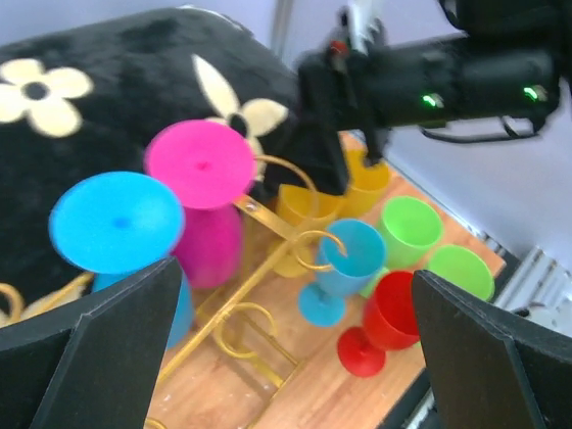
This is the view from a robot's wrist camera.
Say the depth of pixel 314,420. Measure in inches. ~20in
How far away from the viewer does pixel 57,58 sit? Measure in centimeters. ~46cm
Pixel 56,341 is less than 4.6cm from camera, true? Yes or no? no
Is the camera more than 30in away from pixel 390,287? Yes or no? no
